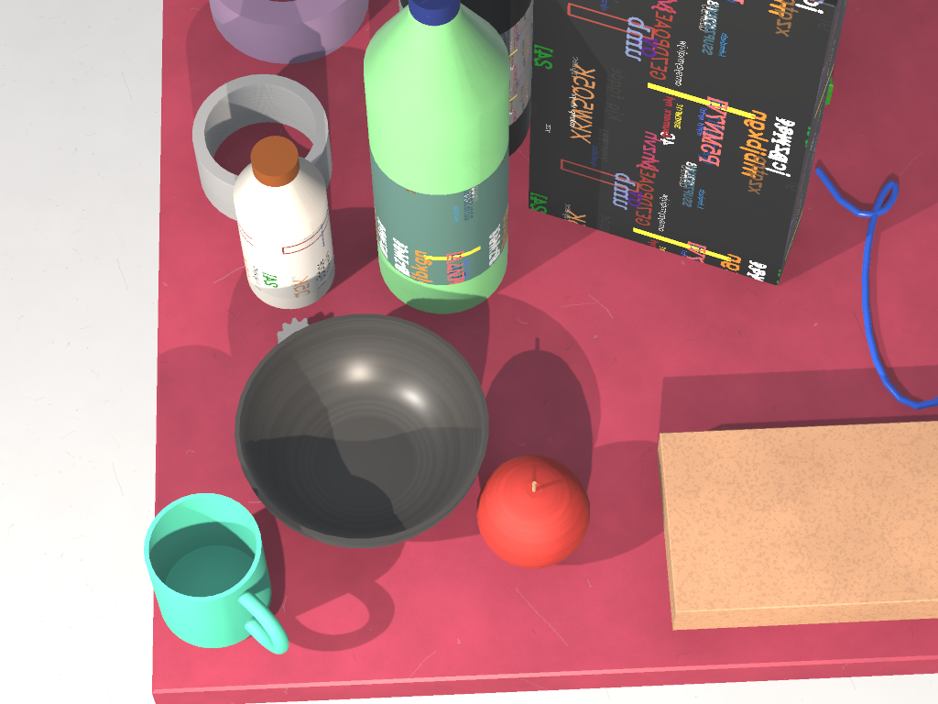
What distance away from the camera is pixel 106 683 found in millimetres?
2459

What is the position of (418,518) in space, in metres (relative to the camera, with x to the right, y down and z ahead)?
(-0.033, 0.106, 1.608)

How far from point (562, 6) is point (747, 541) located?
35.5 centimetres

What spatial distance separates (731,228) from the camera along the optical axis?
166.0 cm

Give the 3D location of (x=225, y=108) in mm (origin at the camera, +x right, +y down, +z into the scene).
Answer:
(-168, -168, 1733)

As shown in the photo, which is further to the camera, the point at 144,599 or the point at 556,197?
the point at 144,599

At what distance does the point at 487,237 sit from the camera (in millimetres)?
1629

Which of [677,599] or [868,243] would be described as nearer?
[677,599]

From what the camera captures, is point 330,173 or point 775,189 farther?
point 330,173

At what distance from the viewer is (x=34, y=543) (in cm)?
252.8

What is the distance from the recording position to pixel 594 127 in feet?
5.30

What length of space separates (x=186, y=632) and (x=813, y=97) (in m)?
0.51

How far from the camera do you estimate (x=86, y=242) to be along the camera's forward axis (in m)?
2.69

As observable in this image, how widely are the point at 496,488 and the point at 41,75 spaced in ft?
4.49

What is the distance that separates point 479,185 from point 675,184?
148 millimetres

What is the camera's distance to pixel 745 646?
5.198 feet

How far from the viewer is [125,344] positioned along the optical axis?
263.1 centimetres
